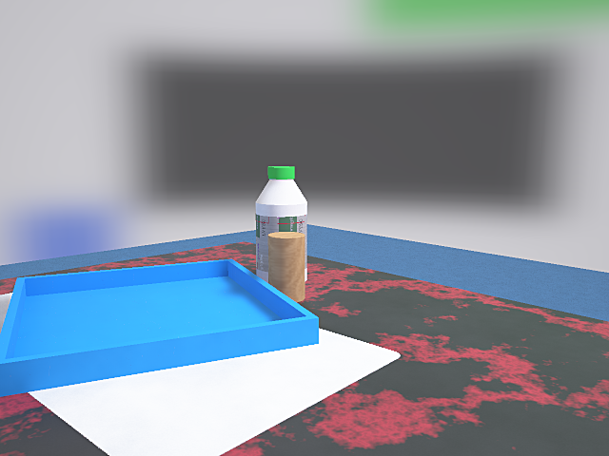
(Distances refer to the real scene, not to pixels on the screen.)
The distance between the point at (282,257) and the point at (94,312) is 180 millimeters.
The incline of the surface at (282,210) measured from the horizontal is 90°.
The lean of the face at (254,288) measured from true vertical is 1°.
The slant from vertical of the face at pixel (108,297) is 90°.
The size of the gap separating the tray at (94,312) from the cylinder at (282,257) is 7 millimeters.
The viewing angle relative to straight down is 81°.
